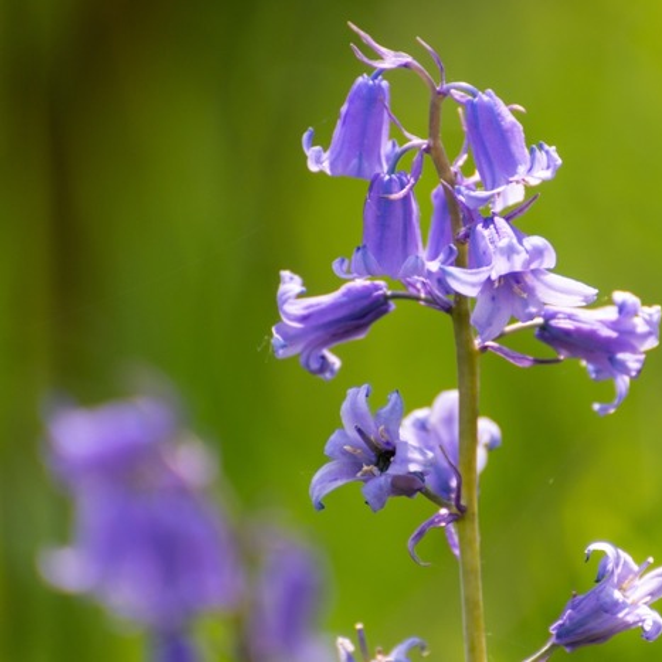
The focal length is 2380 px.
- how wide the cluster of purple flowers seen at (x=431, y=261) is?
- 0.063 meters
- How far does the cluster of purple flowers seen at (x=431, y=261) lie from the point of view of this shot?
- 0.366 meters
- What's the overall length of the violet flower bell seen at (x=511, y=277)?
- 0.023 meters
- Let me know the depth of the violet flower bell seen at (x=511, y=277).
- 0.364 meters
